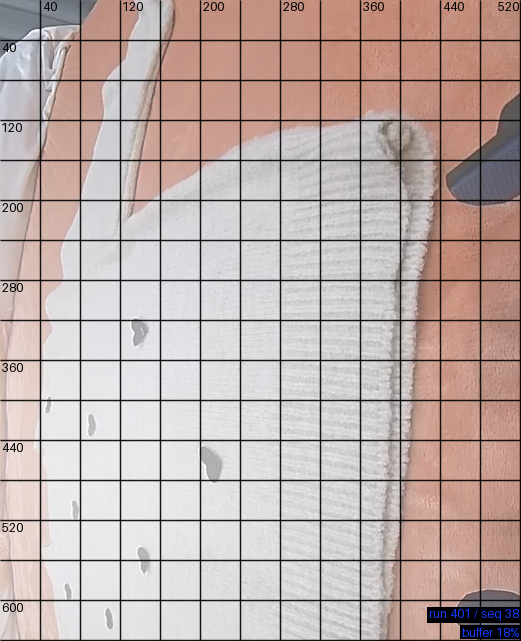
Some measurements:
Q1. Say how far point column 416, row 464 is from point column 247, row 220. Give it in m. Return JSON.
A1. {"estimate_m": 0.156}

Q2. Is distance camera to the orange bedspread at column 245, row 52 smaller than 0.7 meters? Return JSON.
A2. {"estimate": true}

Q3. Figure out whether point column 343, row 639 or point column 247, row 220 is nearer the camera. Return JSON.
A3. {"estimate": "point column 343, row 639"}

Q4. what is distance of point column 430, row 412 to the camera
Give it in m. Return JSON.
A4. {"estimate_m": 0.170}

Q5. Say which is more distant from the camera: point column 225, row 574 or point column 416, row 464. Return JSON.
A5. {"estimate": "point column 225, row 574"}

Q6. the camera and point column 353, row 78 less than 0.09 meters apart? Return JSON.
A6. {"estimate": false}

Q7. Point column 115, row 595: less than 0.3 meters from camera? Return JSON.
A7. {"estimate": false}

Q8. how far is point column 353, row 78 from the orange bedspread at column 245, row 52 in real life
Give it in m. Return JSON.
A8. {"estimate_m": 0.130}

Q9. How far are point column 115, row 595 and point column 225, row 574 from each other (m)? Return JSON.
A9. {"estimate_m": 0.188}

